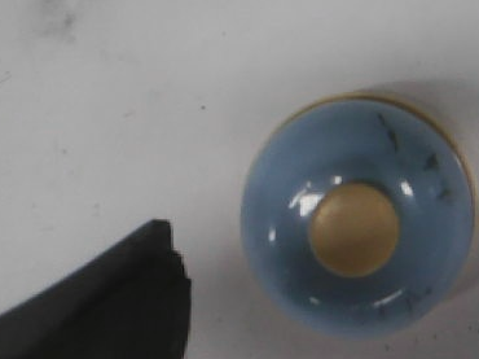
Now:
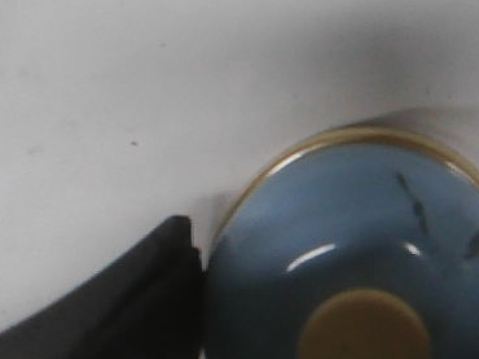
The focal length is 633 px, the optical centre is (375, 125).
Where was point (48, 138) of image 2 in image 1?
[140, 103]
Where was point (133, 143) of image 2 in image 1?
[202, 106]
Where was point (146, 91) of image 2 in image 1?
[211, 68]
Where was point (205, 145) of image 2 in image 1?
[254, 107]
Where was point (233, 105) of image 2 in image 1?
[274, 77]
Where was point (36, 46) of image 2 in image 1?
[132, 37]
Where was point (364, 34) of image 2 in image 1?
[369, 22]
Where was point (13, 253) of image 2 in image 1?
[114, 189]
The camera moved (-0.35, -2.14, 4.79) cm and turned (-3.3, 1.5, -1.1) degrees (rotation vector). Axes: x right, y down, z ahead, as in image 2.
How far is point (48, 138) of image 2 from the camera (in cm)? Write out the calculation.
In image 1: (140, 103)
Lens distortion: small
Corrected for the turn = (140, 103) rotated by (3.3, -1.5, 1.1) degrees = (121, 61)
Disparity in y = 61 - 138 = -77 px
Pixels from centre = 61 - 125 = -64 px
Depth = (focal length · move down - pixels from centre · move ahead) / disparity = (633 · (-2.14) - (-64) · 4.79) / (-77) = (-1354.62 - (-306.56)) / (-77) = -1048.06 / (-77) = 13.6 cm
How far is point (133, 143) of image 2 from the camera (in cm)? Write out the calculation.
In image 1: (202, 106)
Lens distortion: small
Corrected for the turn = (202, 106) rotated by (3.3, -1.5, 1.1) degrees = (184, 66)
Disparity in y = 66 - 143 = -77 px
Pixels from centre = 66 - 125 = -59 px
Depth = (focal length · move down - pixels from centre · move ahead) / disparity = (633 · (-2.14) - (-59) · 4.79) / (-77) = (-1354.62 - (-282.61)) / (-77) = -1072.01 / (-77) = 13.9 cm
